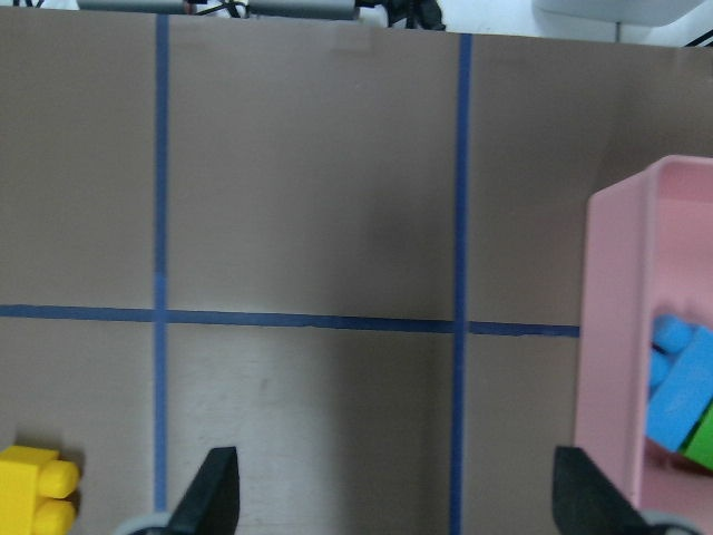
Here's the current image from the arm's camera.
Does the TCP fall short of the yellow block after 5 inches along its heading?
yes
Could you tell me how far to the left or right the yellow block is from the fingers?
That's 10.0 inches to the left.
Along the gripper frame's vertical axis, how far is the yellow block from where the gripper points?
4.8 inches down in the tool frame.
